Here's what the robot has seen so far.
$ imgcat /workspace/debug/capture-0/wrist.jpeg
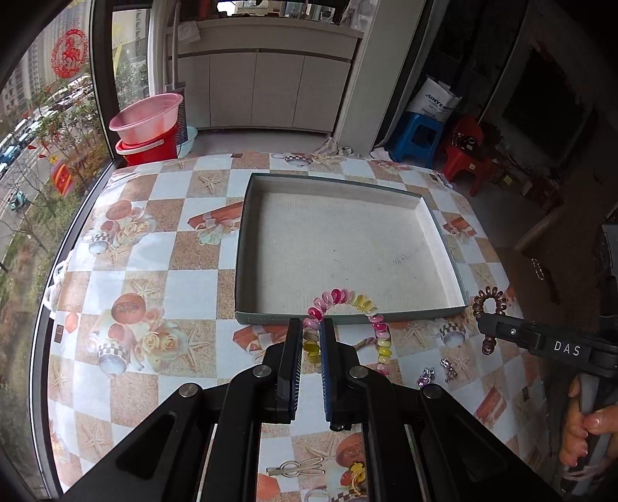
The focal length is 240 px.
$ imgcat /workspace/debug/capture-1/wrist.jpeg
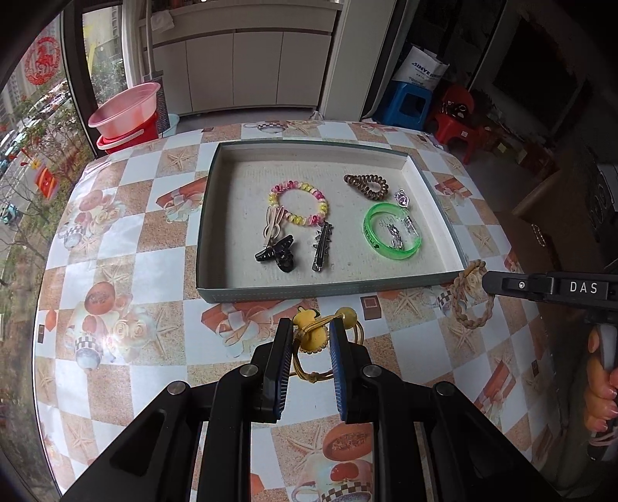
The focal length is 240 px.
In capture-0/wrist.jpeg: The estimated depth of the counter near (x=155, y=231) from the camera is 28.0 cm.
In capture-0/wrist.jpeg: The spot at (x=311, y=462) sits 17.2 cm from the camera.
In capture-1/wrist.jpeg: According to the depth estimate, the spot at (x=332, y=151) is 31.7 cm from the camera.
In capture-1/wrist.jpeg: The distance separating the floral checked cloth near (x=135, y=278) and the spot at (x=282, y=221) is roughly 18.0 cm.
